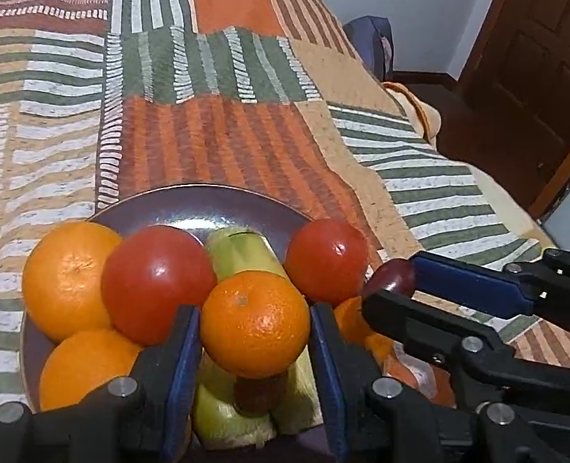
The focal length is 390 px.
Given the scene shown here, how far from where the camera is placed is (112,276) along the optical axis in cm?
13.3

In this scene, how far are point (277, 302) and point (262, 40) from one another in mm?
387

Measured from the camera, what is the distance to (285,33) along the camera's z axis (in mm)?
435

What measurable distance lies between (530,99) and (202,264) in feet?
6.64

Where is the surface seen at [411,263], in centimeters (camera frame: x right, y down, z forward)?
(5.5, 1.4, 15.9)

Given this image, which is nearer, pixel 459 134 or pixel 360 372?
pixel 360 372

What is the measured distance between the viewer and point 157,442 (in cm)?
6.6

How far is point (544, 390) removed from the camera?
3.23 inches

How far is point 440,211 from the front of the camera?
308 mm

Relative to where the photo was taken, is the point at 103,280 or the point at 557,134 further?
the point at 557,134

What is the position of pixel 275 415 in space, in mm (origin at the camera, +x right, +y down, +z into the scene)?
(-3, 82, 157)

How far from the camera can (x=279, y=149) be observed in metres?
0.32

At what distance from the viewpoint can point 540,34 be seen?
138.6cm

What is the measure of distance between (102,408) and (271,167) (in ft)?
0.81

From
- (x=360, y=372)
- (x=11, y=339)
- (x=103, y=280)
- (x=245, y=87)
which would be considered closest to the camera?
(x=360, y=372)

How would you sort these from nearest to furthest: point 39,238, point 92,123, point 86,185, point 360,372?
point 360,372 < point 39,238 < point 86,185 < point 92,123

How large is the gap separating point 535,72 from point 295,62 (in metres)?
1.75

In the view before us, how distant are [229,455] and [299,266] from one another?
0.10m

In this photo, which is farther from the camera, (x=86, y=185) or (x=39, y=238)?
(x=86, y=185)

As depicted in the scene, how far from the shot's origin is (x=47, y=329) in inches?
5.89

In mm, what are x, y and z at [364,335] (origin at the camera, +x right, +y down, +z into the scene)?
(37, 48, 172)

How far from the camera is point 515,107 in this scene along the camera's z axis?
1652 mm

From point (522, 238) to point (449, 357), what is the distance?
0.950 ft
